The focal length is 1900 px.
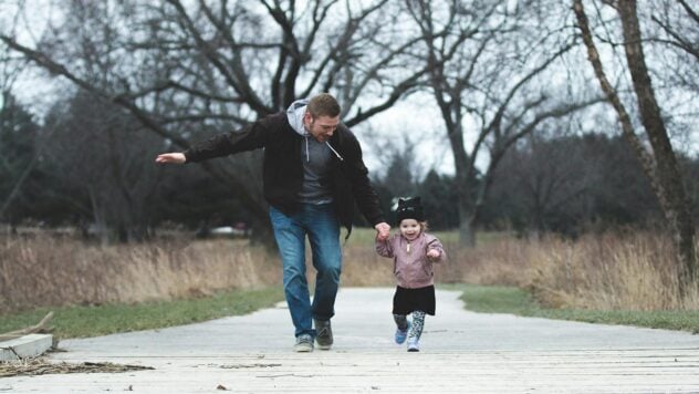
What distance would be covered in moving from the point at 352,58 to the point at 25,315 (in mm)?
32659

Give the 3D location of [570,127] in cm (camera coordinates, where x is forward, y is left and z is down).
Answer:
(3584, -416, -130)

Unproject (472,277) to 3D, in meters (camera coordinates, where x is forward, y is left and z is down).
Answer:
(52.50, -3.41, 2.22)

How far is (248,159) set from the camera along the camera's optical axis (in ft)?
227

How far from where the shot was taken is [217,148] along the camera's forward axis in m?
13.2

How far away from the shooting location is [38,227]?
113 feet

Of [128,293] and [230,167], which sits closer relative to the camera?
[128,293]

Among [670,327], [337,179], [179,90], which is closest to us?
[337,179]

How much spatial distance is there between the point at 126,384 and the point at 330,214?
4.53 metres

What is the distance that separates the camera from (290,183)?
13.4 meters

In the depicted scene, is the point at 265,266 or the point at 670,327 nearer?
the point at 670,327

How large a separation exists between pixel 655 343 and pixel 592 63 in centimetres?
1505

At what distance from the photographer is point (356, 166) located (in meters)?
13.7

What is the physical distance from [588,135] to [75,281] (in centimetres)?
4873

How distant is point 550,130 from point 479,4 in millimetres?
24189

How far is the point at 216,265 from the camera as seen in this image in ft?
128

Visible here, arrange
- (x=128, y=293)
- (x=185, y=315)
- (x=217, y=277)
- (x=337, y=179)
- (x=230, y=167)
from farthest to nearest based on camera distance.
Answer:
(x=230, y=167), (x=217, y=277), (x=128, y=293), (x=185, y=315), (x=337, y=179)

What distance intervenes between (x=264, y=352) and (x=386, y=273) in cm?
3567

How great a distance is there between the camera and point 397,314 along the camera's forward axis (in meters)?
14.6

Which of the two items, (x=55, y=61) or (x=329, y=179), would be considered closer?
(x=329, y=179)

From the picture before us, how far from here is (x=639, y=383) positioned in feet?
30.5

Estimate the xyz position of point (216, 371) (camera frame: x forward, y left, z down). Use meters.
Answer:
(10.44, 0.73, 0.96)

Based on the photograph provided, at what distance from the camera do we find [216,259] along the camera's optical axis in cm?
3984
